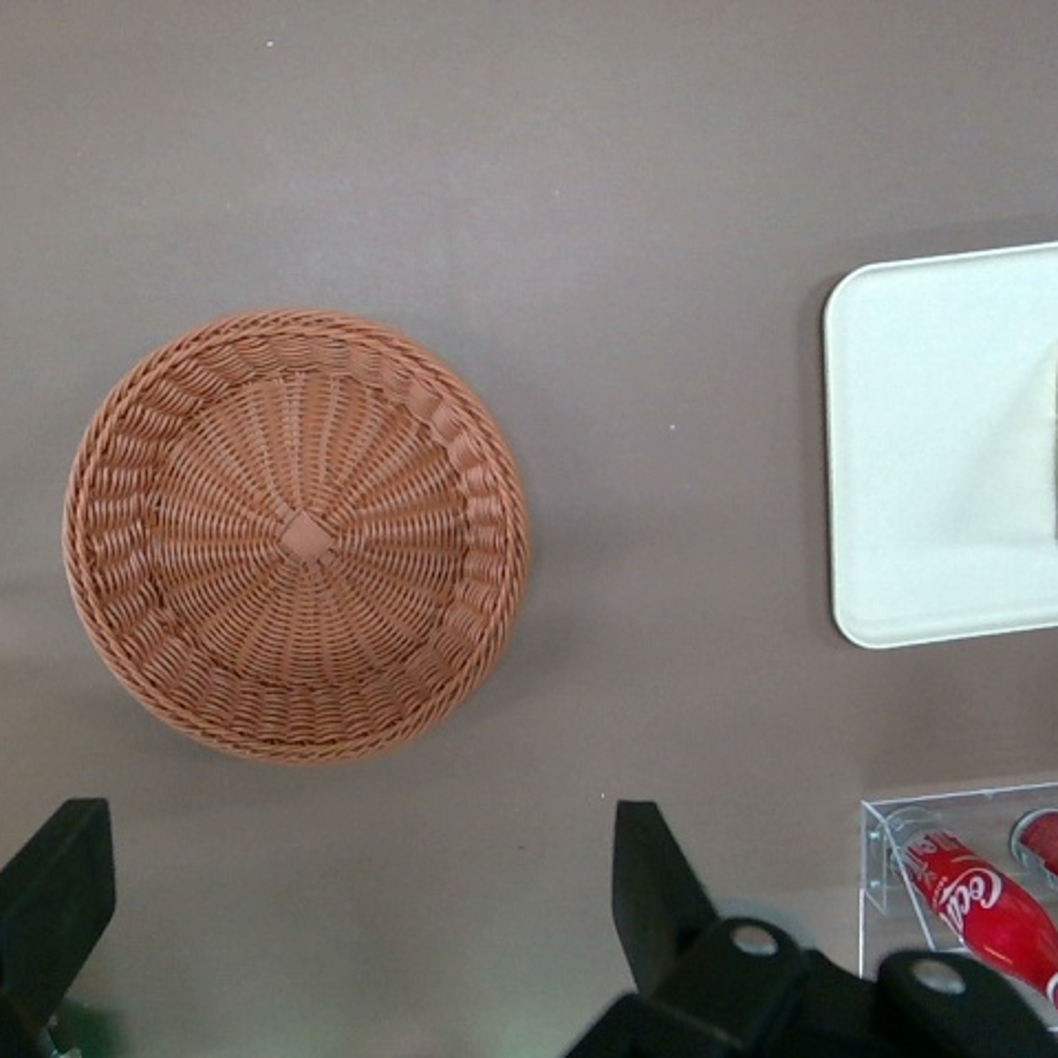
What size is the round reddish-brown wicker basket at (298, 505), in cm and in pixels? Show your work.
Actual size ≈ 28.9 cm
Edge pixels: (65, 536), (525, 536)
Apparent size = 525 − 65 = 460 px
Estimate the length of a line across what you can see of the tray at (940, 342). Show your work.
Actual size ≈ 26.5 cm
Edge pixels: (977, 251), (988, 633)
Apparent size = √((988 − 977)² + (633 − 251)²) = 382 px
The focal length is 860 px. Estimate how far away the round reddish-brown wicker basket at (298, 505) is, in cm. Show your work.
Depth = focal length × actual size ÷ apparent size = 860 × 28.9 ÷ 460 = 54.0 cm
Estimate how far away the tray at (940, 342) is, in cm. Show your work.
Depth = focal length × actual size ÷ apparent size = 860 × 26.5 ÷ 382 = 59.7 cm
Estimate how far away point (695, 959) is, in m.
0.101
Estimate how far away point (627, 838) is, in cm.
13.5
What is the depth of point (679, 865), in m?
0.125
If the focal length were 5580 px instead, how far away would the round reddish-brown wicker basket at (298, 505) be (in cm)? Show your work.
Depth = focal length × actual size ÷ apparent size = 5580 × 28.9 ÷ 460 = 350.6 cm
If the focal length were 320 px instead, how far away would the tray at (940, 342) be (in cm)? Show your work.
Depth = focal length × actual size ÷ apparent size = 320 × 26.5 ÷ 382 = 22.2 cm
